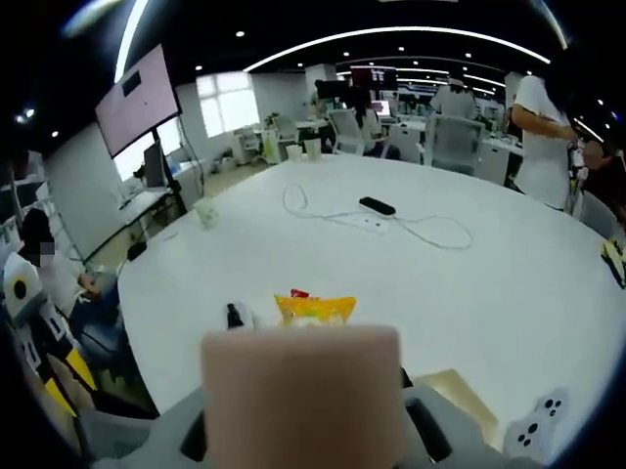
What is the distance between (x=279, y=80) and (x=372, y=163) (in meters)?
5.938

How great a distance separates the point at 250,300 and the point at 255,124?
535.3 cm

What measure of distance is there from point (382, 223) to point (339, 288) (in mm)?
229

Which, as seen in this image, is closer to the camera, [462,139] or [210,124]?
[462,139]

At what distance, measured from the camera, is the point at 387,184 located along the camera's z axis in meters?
0.696

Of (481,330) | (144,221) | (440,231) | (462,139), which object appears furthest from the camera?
(144,221)

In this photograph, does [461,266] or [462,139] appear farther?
[462,139]

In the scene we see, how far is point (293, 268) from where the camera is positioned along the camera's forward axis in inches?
16.26

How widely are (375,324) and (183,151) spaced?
195.60 inches

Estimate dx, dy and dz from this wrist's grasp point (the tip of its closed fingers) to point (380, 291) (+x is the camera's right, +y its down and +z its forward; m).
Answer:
(0.099, 0.030, 0.210)

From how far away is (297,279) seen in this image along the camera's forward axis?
0.387 m

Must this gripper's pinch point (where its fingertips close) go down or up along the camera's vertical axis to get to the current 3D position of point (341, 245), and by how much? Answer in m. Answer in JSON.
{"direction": "up", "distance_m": 0.047}

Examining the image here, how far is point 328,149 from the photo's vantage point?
3258 mm

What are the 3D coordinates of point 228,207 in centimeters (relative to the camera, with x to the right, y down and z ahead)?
(-33.0, -12.8, 71.7)

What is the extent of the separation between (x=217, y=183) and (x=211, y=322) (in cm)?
394.8

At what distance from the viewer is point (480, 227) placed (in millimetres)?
432

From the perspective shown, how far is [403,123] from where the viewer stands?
7.706ft

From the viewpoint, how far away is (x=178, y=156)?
3.537 meters

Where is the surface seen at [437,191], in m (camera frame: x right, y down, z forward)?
(0.418, -0.173, 0.616)

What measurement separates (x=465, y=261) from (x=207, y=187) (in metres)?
4.209

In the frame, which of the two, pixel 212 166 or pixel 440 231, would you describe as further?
pixel 212 166

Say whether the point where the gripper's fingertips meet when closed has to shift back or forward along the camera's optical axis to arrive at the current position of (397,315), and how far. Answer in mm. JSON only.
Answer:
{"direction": "forward", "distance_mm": 166}

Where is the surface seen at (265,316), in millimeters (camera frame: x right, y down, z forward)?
(-86, 125, 326)

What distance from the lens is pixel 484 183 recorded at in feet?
2.156

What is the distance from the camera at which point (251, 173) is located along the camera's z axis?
368.5cm

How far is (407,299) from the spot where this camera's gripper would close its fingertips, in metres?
0.236

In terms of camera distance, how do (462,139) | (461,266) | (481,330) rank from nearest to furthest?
(481,330) → (461,266) → (462,139)
